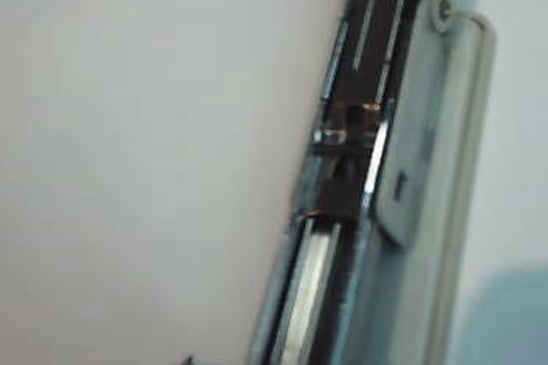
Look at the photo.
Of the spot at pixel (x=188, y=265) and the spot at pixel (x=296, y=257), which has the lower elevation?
The spot at pixel (x=188, y=265).
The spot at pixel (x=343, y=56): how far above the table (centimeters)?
~2.9 centimeters.
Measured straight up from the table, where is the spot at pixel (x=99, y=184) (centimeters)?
~0.0 centimeters.
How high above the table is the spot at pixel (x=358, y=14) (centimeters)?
~2.9 centimeters.
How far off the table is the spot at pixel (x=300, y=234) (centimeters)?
~2.6 centimeters.
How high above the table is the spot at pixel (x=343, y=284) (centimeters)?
~2.5 centimeters.
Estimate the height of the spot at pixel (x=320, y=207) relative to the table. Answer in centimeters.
~3.0 centimeters.
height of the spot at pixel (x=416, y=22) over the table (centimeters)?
~2.7 centimeters.
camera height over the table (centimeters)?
~14.7 centimeters.
